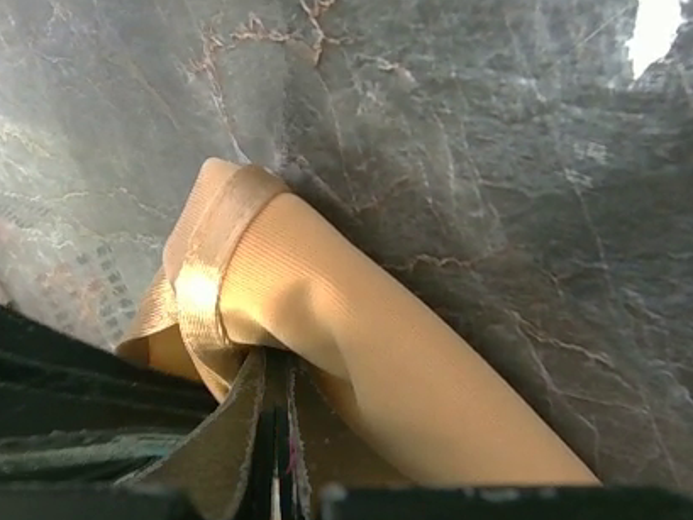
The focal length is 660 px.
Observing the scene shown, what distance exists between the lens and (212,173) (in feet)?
0.408

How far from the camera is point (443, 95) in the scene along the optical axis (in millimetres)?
94

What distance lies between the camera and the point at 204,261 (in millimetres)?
116

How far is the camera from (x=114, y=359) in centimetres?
14.0

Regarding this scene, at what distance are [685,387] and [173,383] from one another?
3.88 inches

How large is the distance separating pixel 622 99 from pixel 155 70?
101 millimetres

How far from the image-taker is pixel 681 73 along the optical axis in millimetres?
72

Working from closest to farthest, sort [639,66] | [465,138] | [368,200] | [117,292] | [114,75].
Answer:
[639,66] → [465,138] → [368,200] → [114,75] → [117,292]

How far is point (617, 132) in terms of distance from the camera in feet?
0.261

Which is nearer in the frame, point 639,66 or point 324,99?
point 639,66

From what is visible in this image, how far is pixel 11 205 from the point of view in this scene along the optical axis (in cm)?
28.6

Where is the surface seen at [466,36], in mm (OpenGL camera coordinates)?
(15, 29, -87)

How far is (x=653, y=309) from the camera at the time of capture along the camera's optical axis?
8.8 cm

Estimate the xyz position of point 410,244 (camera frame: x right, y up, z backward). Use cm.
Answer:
(1.1, 0.3, -11.4)

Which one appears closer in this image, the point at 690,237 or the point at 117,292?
the point at 690,237

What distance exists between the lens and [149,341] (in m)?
0.137

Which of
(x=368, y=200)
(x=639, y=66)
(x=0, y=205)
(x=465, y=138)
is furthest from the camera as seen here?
(x=0, y=205)

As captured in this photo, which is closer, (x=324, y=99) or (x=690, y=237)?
(x=690, y=237)

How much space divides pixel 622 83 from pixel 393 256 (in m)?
0.052

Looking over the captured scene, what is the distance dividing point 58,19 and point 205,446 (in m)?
0.125

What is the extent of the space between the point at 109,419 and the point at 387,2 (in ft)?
0.310

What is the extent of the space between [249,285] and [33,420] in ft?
0.168

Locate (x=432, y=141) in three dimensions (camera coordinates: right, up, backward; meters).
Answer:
(0.012, 0.017, -0.099)
